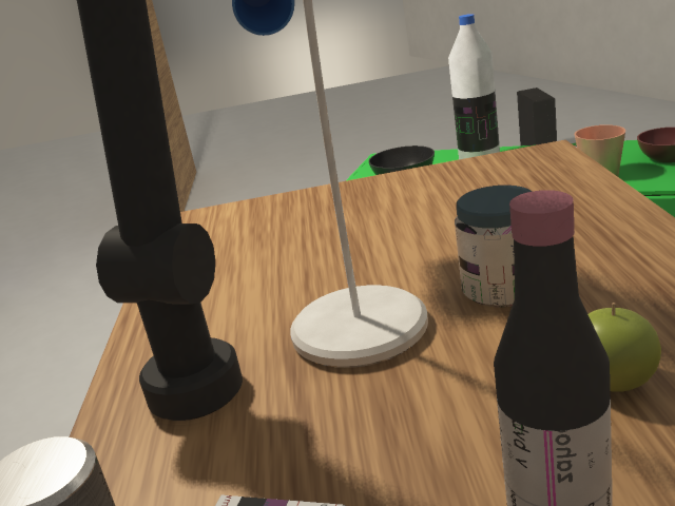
point [242, 312] distance from lens: 809 mm
depth to the jar at pixel [486, 245]: 695 mm
line length point [242, 312] to the jar at pixel [486, 245]: 281 mm
lens-to-point [189, 291] distance: 602 mm
farther from viewpoint the bottle at pixel [552, 368] vs point [145, 63]: Point [145, 63]
distance from camera to point [170, 343]: 626 mm
farther of point [642, 462] and point [217, 318]: Point [217, 318]
the bottle at pixel [552, 368] to point [170, 343] straight line: 359 mm
